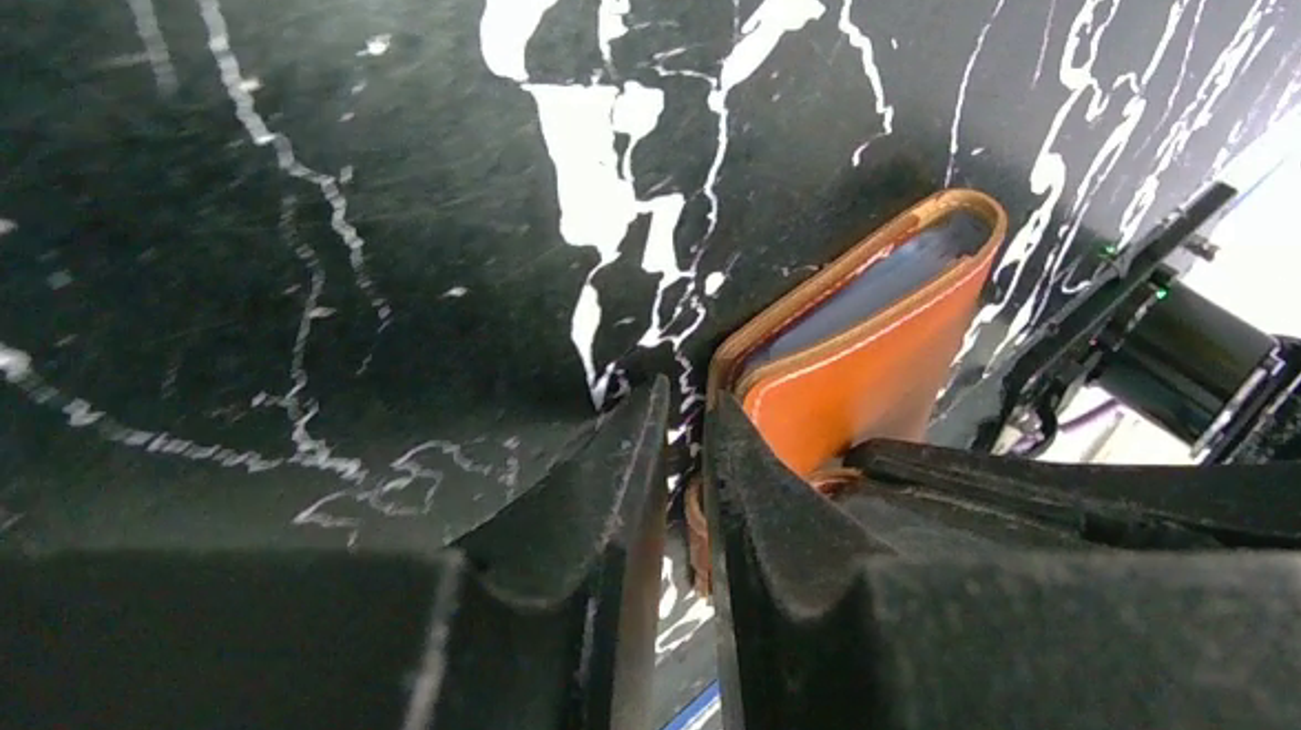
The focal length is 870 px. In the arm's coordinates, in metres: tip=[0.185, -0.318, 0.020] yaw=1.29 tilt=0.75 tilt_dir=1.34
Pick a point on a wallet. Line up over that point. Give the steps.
Wallet: pixel (837, 368)
Going straight down, the gripper lands at: (665, 382)
Offset right in the picture ≈ 0.028 m
Offset up in the picture ≈ -0.006 m
Picture right, in the arm's axes = (cos(yaw), sin(yaw)) = (cos(1.29), sin(1.29)) = (0.277, 0.961)
Picture up, in the arm's axes = (-sin(yaw), cos(yaw)) = (-0.961, 0.277)
Move = offset right · picture right + offset up · picture up = 0.028 · (0.277, 0.961) + (-0.006) · (-0.961, 0.277) = (0.014, 0.025) m
Target = tip + move = (0.185, -0.318) + (0.014, 0.025) = (0.199, -0.293) m
Distance to move = √(0.014² + 0.025²) = 0.029 m
Lined up before the move (within 0.02 m)? 0.029 ≥ 0.02, so no
